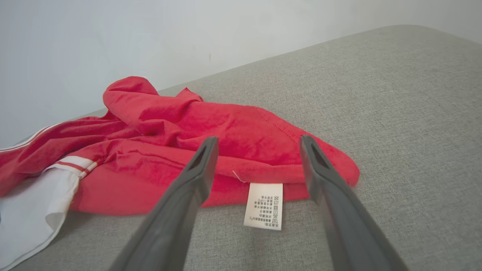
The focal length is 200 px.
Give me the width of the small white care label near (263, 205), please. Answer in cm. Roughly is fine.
3
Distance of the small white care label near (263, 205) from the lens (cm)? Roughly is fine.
15
